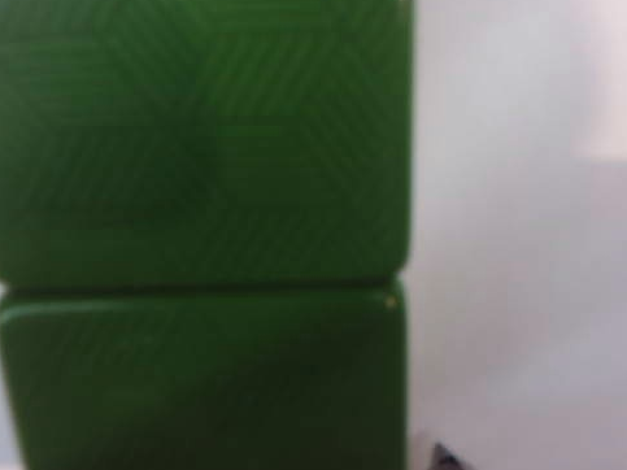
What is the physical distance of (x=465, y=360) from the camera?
0.368ft

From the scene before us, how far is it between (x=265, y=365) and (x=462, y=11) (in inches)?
2.52

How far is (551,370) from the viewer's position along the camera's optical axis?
4.43 inches

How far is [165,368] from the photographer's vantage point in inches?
2.43

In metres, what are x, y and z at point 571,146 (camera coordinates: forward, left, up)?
(0.099, -0.043, 0.015)

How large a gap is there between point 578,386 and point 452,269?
0.114 ft

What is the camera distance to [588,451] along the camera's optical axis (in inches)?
4.66

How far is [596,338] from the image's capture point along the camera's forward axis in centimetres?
11.0

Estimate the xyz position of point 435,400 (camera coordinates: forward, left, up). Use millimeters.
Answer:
(115, -24, -32)

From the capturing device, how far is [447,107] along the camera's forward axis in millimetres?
97

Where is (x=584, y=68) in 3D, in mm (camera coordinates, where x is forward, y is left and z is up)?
(95, -43, 27)

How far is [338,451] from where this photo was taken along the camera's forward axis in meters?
0.065

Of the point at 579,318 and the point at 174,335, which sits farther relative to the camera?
the point at 579,318

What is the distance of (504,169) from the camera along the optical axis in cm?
10.0

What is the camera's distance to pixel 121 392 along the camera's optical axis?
0.063 m

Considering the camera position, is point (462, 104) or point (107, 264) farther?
point (462, 104)

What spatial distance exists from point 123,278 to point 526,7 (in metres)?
0.073

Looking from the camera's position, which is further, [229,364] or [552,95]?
[552,95]

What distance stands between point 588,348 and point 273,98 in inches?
3.41

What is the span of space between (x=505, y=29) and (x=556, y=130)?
19 millimetres
